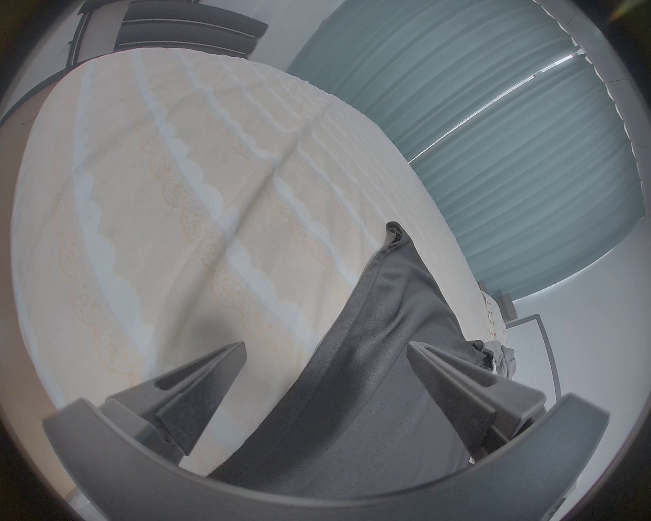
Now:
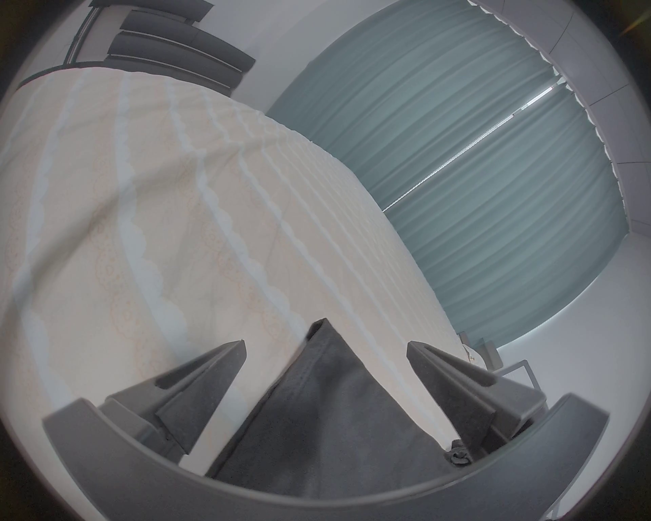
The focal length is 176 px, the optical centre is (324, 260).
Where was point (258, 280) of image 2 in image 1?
[356, 185]
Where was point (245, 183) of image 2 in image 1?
[330, 137]
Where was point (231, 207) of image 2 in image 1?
[332, 150]
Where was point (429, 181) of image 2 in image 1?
[452, 134]
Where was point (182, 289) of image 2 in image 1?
[333, 181]
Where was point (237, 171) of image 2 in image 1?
[324, 130]
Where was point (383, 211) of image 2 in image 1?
[410, 163]
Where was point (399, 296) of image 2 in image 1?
[424, 222]
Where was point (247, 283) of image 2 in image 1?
[353, 185]
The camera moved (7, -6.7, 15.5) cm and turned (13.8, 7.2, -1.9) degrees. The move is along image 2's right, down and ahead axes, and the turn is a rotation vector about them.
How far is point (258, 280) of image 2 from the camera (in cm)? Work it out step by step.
Match in image 1: (356, 185)
Lens distortion: small
Corrected for the turn = (356, 185) rotated by (-13.8, -7.2, 1.9) degrees = (334, 233)
Disparity in x = 334 - 258 = 76 px
Pixels from centre = 334 - 324 = 10 px
Depth = (focal length × move right - pixels from centre × move ahead) / disparity = (176 × 7 - 10 × 15.5) / 76 = (1232 - 155) / 76 = 1077 / 76 = 14.2 cm
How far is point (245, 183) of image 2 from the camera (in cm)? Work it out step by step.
Match in image 1: (330, 137)
Lens distortion: too large to triangulate
Depth ≈ 18.6 cm
